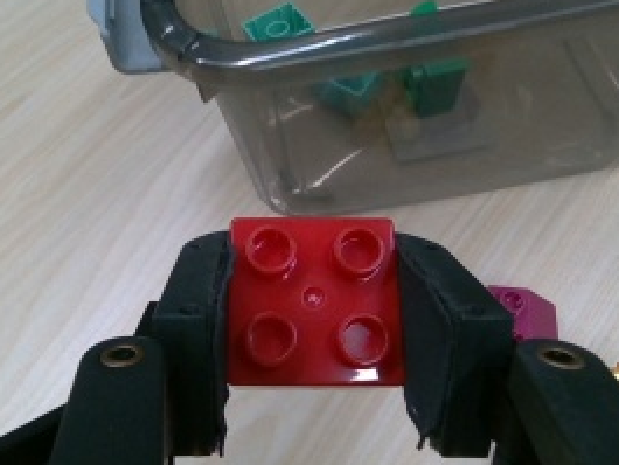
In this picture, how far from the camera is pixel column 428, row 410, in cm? 8.3
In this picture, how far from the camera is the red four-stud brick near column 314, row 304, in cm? 10.1
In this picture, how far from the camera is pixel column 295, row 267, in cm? 10.5
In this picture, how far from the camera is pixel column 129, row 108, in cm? 30.0
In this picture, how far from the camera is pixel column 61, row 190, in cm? 27.6
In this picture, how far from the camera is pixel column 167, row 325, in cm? 7.3
